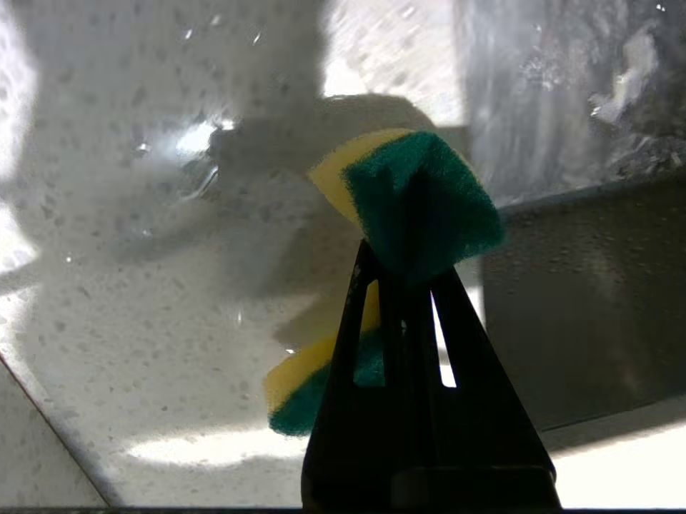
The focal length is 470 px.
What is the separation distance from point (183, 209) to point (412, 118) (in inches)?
6.79

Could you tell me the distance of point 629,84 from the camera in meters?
0.351

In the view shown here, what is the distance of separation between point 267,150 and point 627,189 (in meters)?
0.294

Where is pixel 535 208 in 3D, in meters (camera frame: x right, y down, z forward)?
(0.159, -0.040, 0.381)

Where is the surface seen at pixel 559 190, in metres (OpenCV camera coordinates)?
(0.178, -0.054, 0.378)

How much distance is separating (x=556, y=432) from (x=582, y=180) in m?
0.242

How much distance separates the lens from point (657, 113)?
36.1 cm

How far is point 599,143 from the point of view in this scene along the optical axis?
14.46 inches

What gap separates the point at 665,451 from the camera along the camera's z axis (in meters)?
0.199

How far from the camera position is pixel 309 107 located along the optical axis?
1.043ft

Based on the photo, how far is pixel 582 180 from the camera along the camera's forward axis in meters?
0.376

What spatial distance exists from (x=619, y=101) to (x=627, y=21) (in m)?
0.055

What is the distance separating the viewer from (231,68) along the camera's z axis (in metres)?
0.297

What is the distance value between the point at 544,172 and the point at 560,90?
2.46 inches

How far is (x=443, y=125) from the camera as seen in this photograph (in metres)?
0.345

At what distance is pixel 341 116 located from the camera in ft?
1.061

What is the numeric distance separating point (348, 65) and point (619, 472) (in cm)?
27.9

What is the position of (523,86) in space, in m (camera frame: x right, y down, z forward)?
(0.134, -0.127, 0.343)
